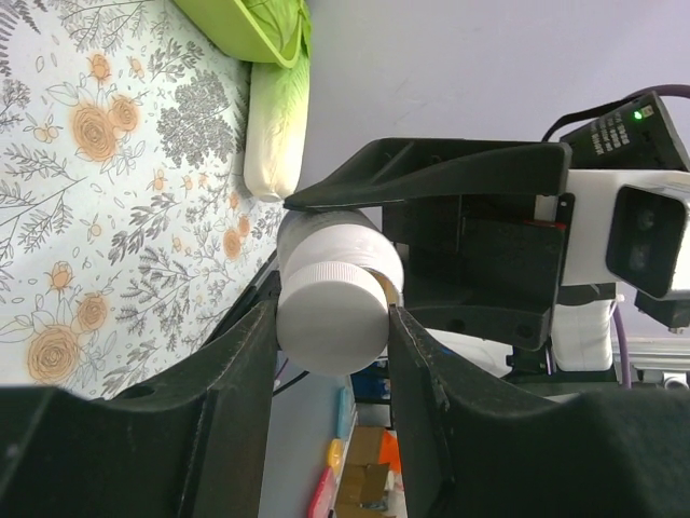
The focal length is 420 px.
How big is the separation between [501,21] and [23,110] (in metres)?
0.587

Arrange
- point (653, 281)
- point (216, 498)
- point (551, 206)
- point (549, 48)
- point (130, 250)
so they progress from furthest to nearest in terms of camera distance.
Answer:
point (549, 48), point (130, 250), point (551, 206), point (653, 281), point (216, 498)

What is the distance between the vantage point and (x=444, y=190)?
7.48 inches

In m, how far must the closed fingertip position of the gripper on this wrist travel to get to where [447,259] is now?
0.108

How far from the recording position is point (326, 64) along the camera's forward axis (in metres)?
0.662

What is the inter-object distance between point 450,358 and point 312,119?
2.214 ft

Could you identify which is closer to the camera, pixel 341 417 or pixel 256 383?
pixel 256 383

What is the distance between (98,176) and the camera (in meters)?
0.335

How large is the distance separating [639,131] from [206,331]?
0.419 m

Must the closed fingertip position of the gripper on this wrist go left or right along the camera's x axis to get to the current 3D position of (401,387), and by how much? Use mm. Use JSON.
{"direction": "right", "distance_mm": 18}

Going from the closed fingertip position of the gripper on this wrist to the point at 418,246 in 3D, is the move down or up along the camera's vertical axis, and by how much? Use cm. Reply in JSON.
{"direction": "up", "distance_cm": 2.7}

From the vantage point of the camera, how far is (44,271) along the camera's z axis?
28.8 cm

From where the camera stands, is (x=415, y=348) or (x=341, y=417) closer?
(x=415, y=348)

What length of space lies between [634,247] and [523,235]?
4.6 cm

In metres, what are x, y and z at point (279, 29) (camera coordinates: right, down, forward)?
(-0.066, -0.270, 0.487)

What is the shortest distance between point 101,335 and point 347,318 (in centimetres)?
27.4

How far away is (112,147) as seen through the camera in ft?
1.147

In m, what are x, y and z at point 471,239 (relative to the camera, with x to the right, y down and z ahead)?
(0.071, -0.013, 0.222)

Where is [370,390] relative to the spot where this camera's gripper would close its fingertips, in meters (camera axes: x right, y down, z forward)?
(0.227, 0.831, 2.674)

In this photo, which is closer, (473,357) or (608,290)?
(608,290)

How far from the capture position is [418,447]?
0.291ft

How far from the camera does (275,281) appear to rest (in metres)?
0.640

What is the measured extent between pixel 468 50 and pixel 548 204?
0.509 metres

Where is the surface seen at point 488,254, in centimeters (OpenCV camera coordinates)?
(7.9, -0.5, 21.8)

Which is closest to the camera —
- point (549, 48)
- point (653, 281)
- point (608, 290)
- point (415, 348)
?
point (415, 348)

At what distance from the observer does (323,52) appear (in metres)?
0.654

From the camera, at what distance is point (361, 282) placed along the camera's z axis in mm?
136
